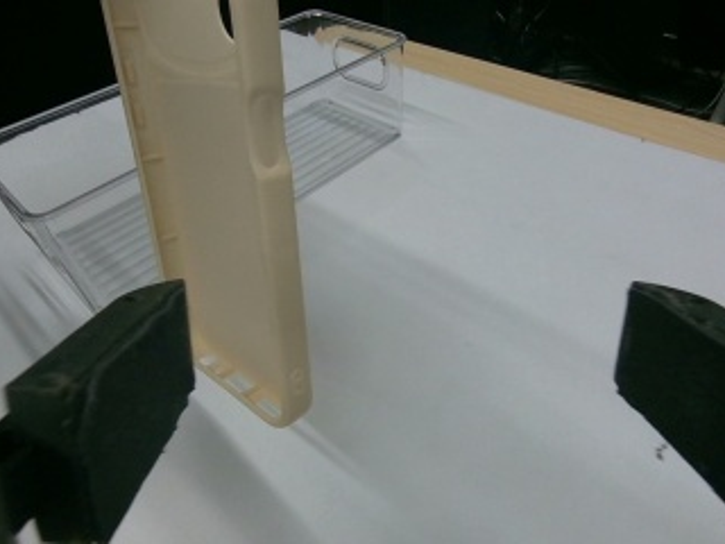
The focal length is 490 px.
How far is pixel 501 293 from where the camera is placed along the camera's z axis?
264 mm

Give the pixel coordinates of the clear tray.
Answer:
(84, 205)

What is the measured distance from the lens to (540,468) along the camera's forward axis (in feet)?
0.649

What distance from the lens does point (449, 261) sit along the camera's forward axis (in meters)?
0.283

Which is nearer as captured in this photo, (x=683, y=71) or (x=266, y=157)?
(x=266, y=157)

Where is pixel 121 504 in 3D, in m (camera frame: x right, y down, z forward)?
(-0.033, 0.031, 0.066)

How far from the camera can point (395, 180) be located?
341 millimetres

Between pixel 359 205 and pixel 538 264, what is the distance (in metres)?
0.118

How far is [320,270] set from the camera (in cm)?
28.3

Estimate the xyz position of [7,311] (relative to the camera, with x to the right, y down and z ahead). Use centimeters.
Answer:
(-19.7, 2.2, 27.1)

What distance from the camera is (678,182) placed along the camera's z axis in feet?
1.057

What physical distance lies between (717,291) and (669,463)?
11.0 centimetres

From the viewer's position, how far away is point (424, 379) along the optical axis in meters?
0.229

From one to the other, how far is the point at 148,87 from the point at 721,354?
0.176 meters

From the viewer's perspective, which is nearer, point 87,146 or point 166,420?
point 166,420

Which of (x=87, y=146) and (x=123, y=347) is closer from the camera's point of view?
(x=123, y=347)

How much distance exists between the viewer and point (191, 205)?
0.580 feet

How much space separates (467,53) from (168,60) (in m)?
1.573
